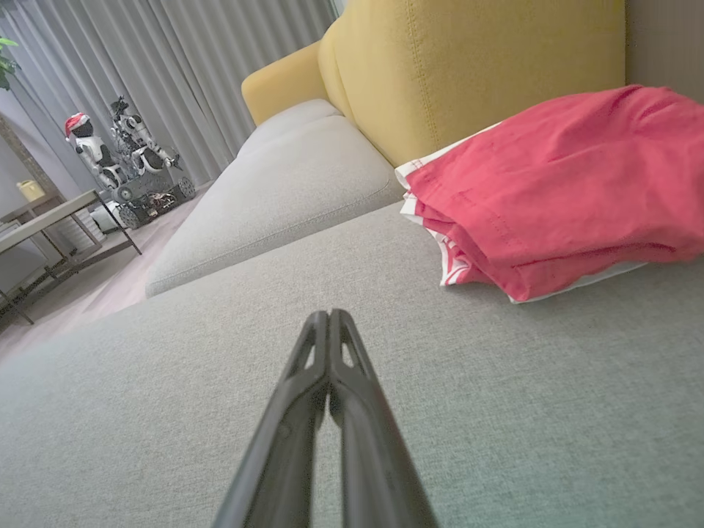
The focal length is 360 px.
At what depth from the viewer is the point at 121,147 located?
3173 millimetres

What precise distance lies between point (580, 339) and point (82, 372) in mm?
438

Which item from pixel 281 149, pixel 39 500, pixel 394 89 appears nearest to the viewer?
pixel 39 500

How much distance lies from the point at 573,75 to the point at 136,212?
3.346 meters

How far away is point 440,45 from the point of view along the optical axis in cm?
49.9

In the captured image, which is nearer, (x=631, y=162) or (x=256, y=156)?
(x=631, y=162)

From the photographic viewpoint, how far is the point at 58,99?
3.199m

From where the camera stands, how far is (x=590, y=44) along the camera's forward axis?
511mm

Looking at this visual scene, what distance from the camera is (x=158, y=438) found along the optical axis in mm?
229

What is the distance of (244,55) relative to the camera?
332.5 cm

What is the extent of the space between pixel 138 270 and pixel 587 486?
7.366 ft

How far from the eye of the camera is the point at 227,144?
11.878 feet

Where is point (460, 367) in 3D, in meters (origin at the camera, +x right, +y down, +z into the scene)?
(0.060, 0.058, 0.201)

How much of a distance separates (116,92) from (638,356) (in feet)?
13.752

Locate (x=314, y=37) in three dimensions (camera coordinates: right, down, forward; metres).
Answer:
(-0.335, -2.019, 3.343)

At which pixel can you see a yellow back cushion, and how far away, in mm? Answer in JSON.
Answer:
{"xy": [478, 65], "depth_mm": 509}

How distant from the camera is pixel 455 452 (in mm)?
165
